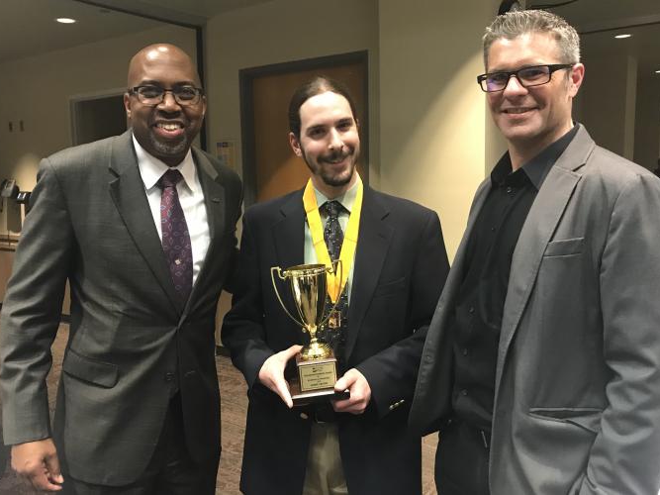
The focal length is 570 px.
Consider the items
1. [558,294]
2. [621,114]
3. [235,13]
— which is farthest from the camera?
[621,114]

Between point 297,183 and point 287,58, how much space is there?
910 mm

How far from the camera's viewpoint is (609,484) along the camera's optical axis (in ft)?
3.37

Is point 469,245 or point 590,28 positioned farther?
point 590,28

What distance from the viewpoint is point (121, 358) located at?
56.8 inches

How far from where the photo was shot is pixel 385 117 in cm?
354

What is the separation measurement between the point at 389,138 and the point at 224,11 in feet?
6.01

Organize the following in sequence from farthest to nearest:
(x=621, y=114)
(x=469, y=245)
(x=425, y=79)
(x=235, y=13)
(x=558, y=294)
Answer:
(x=621, y=114) → (x=235, y=13) → (x=425, y=79) → (x=469, y=245) → (x=558, y=294)

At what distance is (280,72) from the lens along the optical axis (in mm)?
4251

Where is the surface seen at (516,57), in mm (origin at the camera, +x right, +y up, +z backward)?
(386, 393, -1189)

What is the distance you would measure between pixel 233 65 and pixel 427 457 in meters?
3.17

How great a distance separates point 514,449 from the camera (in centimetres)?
116

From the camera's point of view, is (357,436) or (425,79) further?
(425,79)

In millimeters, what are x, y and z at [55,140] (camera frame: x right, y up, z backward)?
(-2770, 1085, -5751)

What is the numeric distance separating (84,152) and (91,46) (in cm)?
428

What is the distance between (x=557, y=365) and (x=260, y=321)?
0.81 metres

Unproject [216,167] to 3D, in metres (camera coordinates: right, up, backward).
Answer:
(-0.34, 0.24, -1.70)

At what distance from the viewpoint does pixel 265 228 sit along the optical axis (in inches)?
62.2

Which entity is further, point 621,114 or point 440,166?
point 621,114

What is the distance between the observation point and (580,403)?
111 centimetres

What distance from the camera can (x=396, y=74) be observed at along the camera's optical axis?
3440mm

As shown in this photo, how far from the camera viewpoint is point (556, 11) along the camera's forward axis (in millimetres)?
4137

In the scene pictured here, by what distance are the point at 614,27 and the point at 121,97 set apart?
14.0 ft
